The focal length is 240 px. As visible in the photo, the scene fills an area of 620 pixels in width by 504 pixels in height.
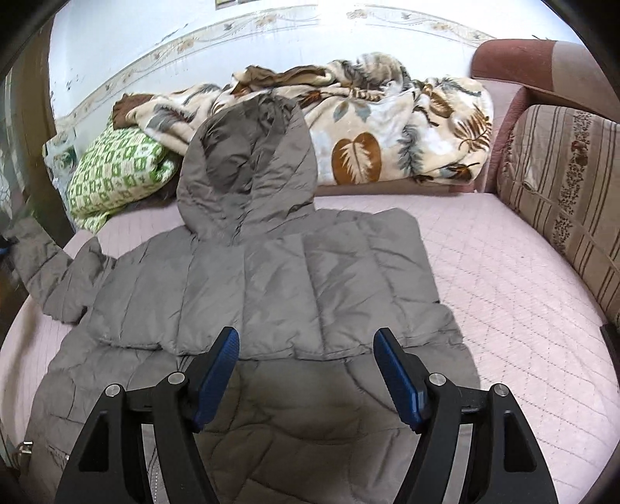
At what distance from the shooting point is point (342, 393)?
161 mm

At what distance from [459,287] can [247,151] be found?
43.6 cm

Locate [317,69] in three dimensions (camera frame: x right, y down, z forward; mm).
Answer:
(30, -496, 446)

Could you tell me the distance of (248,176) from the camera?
45.1cm

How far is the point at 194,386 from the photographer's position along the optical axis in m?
0.07

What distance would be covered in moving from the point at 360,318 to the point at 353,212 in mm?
211

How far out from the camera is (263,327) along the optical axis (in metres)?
0.21

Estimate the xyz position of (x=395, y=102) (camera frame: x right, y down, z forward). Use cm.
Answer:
(20.7, -38.1, 42.8)

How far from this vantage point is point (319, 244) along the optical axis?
27.9 cm

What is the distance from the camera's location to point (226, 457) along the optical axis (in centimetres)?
12.4

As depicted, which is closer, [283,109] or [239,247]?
[239,247]

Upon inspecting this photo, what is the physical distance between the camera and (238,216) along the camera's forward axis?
41.2 centimetres

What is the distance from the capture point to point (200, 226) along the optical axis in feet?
1.19

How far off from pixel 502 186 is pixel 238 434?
0.73 meters

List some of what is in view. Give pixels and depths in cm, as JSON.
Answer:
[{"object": "mattress", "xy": [504, 279], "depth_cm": 25.6}, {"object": "grey puffer jacket", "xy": [264, 302], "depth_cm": 22.6}]

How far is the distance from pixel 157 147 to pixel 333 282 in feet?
1.71

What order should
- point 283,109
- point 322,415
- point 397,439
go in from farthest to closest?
point 283,109, point 322,415, point 397,439

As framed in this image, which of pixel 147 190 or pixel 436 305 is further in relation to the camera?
pixel 147 190
